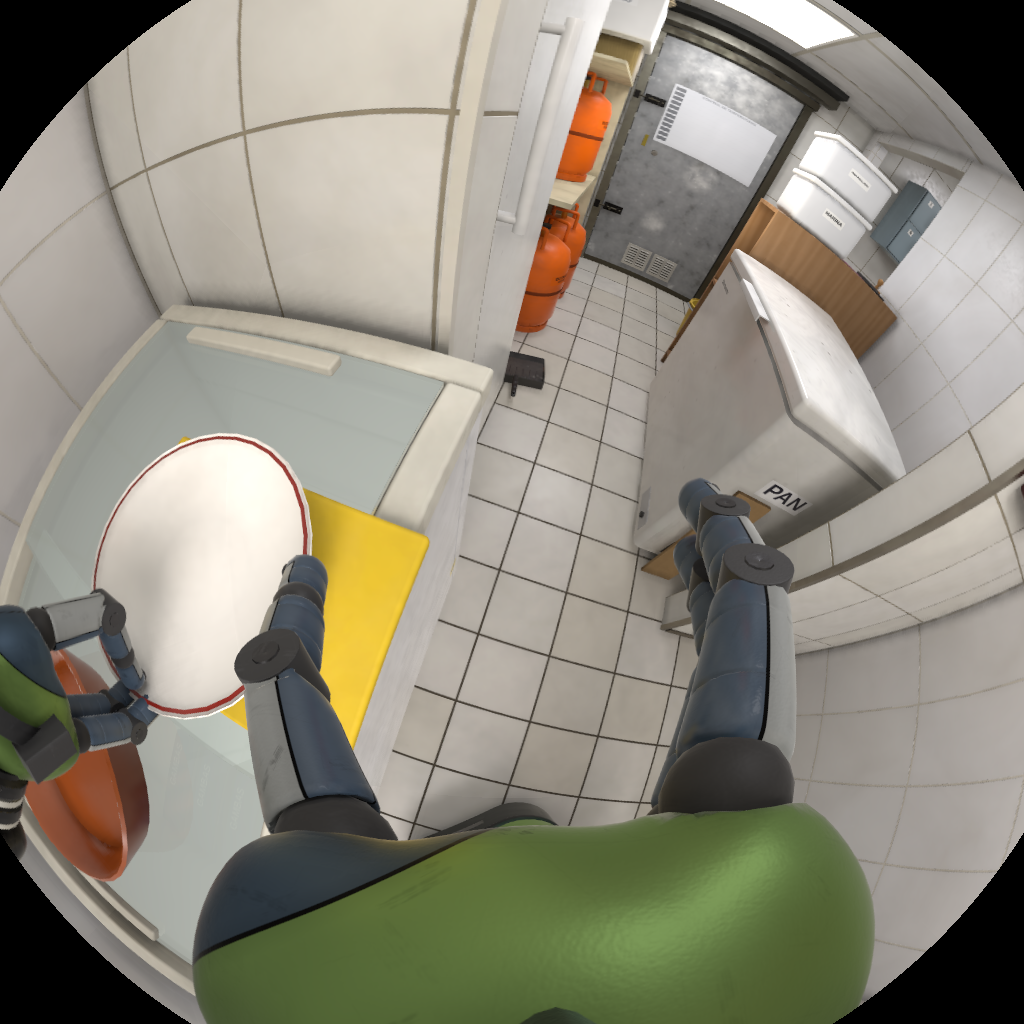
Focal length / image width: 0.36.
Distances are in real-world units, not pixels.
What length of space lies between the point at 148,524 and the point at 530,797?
3.767 feet

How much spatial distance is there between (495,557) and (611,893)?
116.2 centimetres

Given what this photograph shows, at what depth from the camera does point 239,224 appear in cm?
25.6

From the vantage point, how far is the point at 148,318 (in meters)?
0.384

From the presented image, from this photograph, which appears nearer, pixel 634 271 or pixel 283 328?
pixel 283 328

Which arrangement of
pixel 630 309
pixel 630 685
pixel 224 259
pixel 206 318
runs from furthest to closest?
1. pixel 630 309
2. pixel 630 685
3. pixel 206 318
4. pixel 224 259

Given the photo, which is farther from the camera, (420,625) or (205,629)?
(420,625)

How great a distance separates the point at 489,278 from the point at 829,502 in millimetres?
967

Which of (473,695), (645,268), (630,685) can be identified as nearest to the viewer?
(473,695)

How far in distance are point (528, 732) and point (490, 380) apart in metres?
0.996

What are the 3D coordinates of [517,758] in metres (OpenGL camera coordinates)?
(0.016, -0.739, -0.920)

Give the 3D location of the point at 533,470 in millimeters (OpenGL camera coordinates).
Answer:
(79, 153, -1335)

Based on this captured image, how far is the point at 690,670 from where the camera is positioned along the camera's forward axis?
44.06 inches

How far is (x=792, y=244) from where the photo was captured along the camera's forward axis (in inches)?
31.68

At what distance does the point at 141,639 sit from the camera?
148 millimetres

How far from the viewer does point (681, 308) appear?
2168 mm

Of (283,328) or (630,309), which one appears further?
(630,309)

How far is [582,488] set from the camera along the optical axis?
1342 millimetres

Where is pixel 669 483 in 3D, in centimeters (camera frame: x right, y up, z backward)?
(50.2, 9.1, -108.6)

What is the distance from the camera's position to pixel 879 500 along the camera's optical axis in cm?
44.4

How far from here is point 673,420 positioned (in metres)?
1.201

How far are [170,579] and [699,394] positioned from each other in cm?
128.5

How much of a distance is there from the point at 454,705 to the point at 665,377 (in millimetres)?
1494
